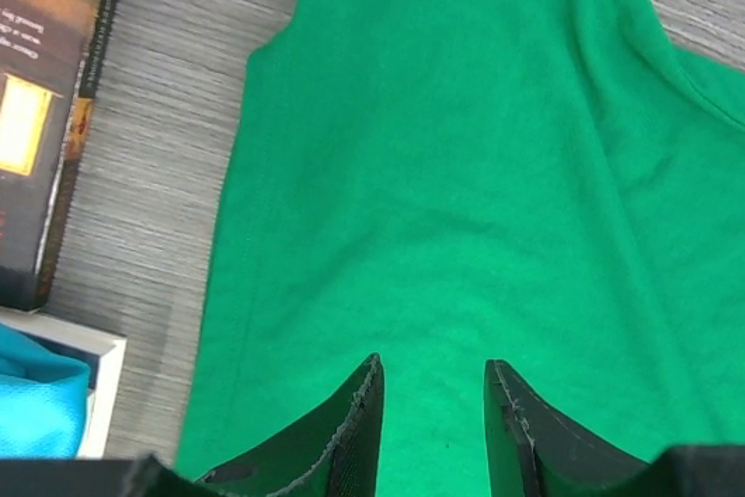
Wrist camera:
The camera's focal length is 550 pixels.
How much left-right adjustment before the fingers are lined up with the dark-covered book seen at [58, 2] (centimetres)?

left 14.0 cm

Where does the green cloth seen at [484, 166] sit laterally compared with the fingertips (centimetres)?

right 2.0 cm

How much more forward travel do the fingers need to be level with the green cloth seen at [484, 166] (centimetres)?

12.0 cm

